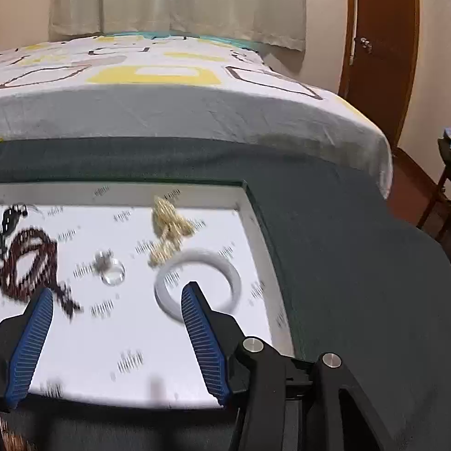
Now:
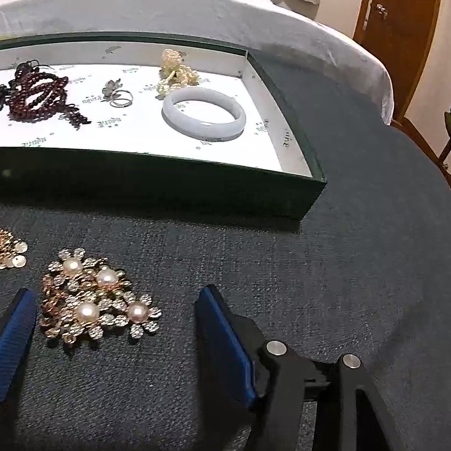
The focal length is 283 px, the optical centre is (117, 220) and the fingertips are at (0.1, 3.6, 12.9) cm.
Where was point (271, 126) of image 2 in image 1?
[266, 292]
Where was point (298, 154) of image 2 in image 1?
[289, 340]
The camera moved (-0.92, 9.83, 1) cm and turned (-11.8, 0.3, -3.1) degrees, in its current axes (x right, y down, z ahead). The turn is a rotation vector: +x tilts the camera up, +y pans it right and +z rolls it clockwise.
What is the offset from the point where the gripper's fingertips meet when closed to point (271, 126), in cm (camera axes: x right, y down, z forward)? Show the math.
Same point in image 1: (266, 292)
Lens distortion: too large to triangulate
Depth: about 19.6 cm
Right of the camera: about 12.4 cm
Down from the camera: about -7.7 cm
From the fingertips = (right, down, depth) - fingertips = (12.4, -7.7, 19.6) - (0.1, 3.6, 12.9) = (12.3, -11.3, 6.7) cm
Would closing now pinch that exact spot? no
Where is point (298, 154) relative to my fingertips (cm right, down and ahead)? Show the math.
Same point in image 1: (289, 340)
Lens distortion: too large to triangulate
Depth: about 15.3 cm
Right of the camera: about 11.8 cm
Down from the camera: about -4.3 cm
From the fingertips = (right, down, depth) - fingertips = (11.8, -4.3, 15.3) - (0.1, 3.6, 12.9) = (11.7, -7.9, 2.4) cm
Would closing now pinch that exact spot? no
